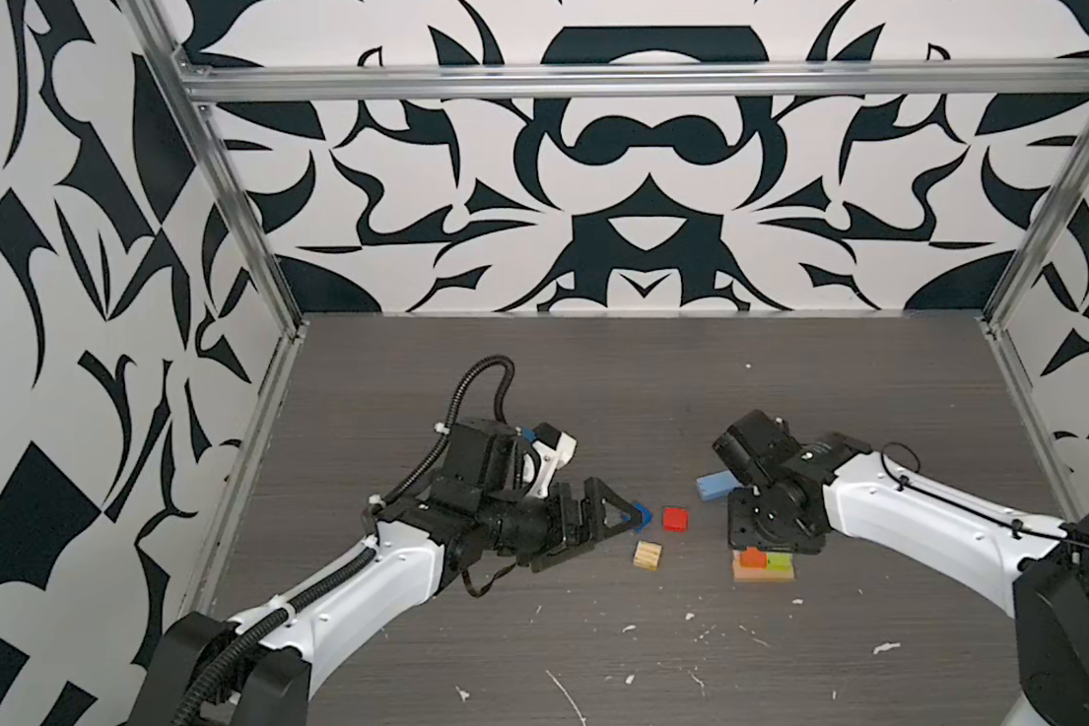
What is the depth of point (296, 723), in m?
0.46
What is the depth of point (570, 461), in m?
0.83
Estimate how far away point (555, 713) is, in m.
0.85
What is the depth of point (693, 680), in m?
0.86
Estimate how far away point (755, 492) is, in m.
0.83
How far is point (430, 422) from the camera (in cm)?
70.2
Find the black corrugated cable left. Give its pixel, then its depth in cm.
(360, 552), 57.1 cm
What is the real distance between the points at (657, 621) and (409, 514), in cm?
38.8
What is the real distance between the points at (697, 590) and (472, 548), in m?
0.37
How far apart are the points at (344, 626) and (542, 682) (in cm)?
39.8
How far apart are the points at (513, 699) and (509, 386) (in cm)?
36.5
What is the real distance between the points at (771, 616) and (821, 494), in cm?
33.9
